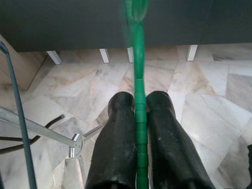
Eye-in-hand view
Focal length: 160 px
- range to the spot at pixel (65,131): 34.1 inches
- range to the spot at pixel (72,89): 41.1 inches
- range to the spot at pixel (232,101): 32.9 inches
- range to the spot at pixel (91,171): 2.5 inches
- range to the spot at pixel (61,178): 28.7 inches
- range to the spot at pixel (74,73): 44.3 inches
